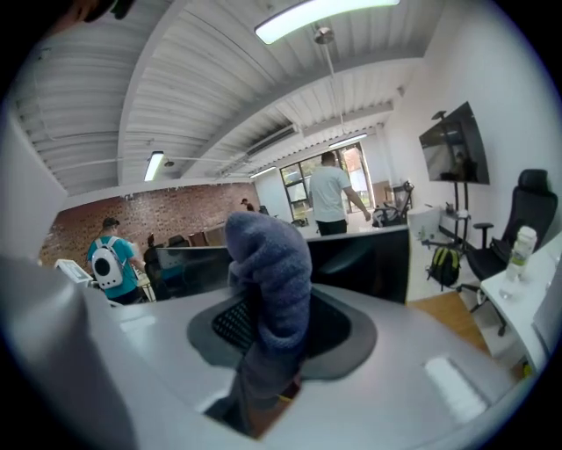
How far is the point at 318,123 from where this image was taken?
9.301 feet

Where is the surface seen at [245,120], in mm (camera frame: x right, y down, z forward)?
(-614, -1651, 1831)

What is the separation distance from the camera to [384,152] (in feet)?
10.50

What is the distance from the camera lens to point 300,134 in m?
2.62

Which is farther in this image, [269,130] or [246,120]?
[269,130]

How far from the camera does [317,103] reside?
2.01m

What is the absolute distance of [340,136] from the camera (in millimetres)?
3869

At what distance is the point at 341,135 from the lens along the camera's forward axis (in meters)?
3.84

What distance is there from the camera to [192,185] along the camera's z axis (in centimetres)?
352.0

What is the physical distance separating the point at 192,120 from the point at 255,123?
119.6 centimetres

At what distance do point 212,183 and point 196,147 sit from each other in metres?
1.85

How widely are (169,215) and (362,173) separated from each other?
614.4 cm

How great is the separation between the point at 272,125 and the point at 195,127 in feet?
5.11

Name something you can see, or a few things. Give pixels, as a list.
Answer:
- cloth [268,272]
- monitor [360,260]

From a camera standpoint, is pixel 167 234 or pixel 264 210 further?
pixel 264 210

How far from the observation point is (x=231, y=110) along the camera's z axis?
1.69m

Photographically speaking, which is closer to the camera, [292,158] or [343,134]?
[343,134]

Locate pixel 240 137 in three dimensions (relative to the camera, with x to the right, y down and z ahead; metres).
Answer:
(-0.958, -1.882, 2.617)
